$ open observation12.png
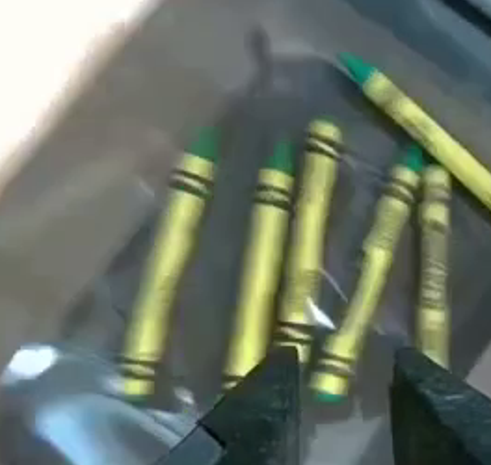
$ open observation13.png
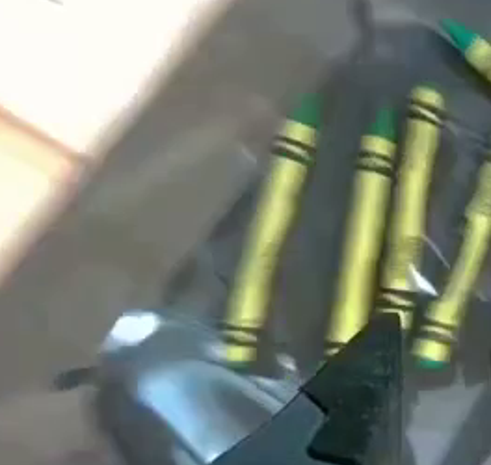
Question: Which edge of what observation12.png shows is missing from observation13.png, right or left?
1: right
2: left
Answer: 1

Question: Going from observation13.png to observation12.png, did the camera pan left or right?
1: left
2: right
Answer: 2

